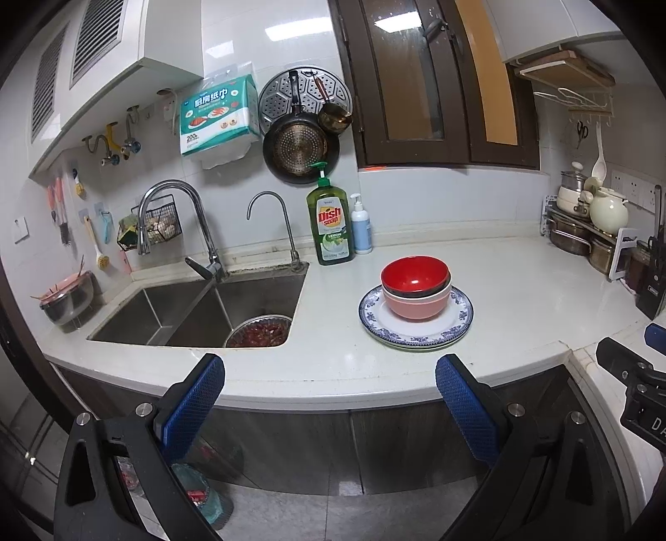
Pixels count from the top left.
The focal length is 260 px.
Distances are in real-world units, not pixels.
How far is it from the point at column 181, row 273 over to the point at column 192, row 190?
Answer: 37.8 centimeters.
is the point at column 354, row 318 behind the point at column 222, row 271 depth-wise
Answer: Nope.
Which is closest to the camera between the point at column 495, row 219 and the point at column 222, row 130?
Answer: The point at column 222, row 130.
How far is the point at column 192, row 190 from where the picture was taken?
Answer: 65.7 centimeters.
